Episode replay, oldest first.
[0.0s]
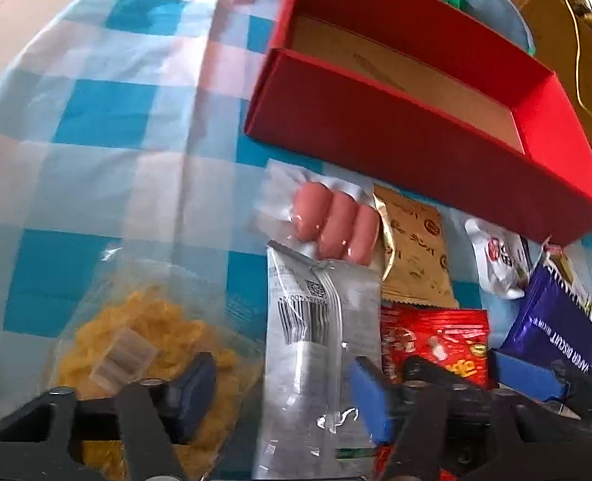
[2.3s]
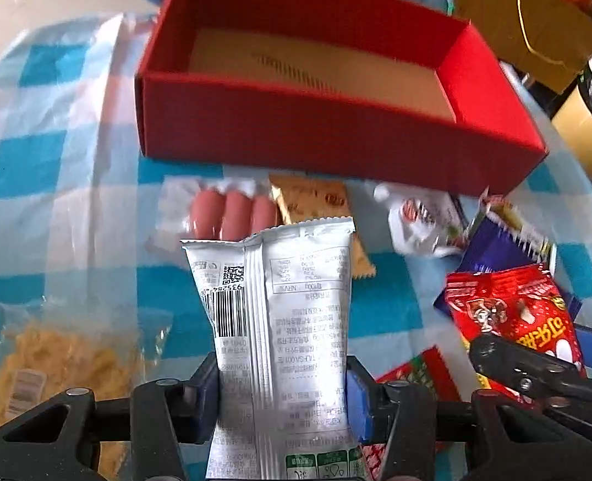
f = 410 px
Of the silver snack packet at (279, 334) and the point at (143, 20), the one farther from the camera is the point at (143, 20).
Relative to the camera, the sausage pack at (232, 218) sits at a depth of 23.0 cm.
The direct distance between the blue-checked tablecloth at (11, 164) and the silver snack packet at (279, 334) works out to 22.6 cm.
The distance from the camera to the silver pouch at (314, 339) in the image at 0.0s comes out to 13.8 cm.
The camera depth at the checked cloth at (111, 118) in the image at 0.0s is 21.9 cm.
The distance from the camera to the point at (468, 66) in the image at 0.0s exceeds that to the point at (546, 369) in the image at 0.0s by 18.1 cm.
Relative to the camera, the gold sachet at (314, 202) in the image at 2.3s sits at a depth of 24.8 cm.
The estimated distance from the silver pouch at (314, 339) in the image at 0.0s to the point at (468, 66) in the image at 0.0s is 34.3 cm.
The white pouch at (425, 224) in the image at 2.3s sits 25.7 cm from the camera.
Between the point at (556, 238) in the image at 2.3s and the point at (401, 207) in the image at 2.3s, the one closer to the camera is the point at (401, 207) in the image at 2.3s.
